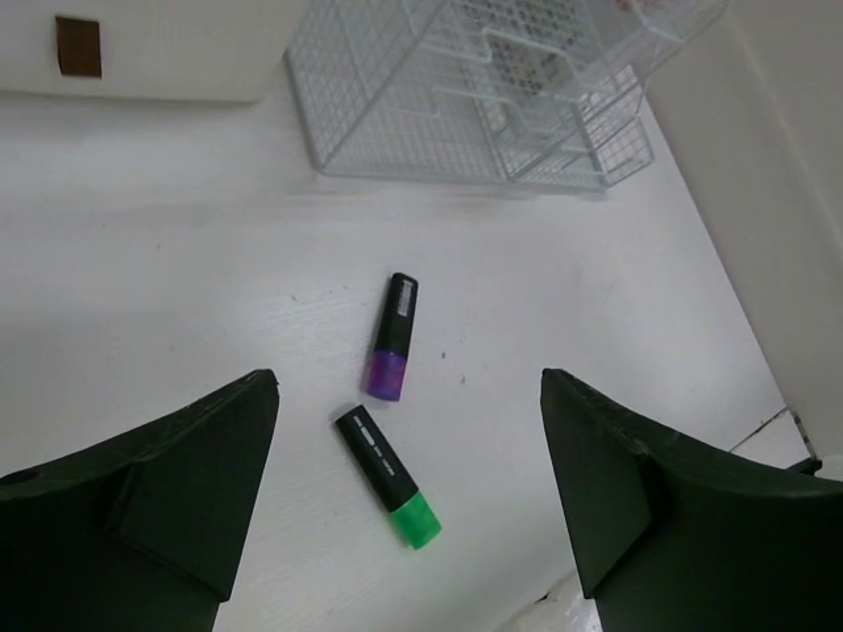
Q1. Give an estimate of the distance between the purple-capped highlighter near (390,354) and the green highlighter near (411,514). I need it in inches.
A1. ~4.4 in

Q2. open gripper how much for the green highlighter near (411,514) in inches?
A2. Somewhere near 1.0 in.

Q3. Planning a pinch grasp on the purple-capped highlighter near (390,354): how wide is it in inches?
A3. Somewhere near 1.0 in.

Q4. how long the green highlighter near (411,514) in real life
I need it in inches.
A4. About 4.1 in, I think.

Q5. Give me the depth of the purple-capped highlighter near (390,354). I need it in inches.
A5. It's 15.0 in away.

